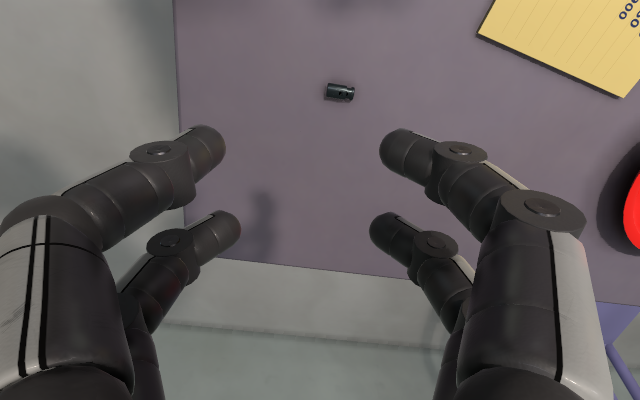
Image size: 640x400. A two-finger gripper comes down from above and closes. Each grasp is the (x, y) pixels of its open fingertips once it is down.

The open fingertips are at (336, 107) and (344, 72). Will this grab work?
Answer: Yes

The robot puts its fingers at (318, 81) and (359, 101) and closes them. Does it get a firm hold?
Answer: Yes

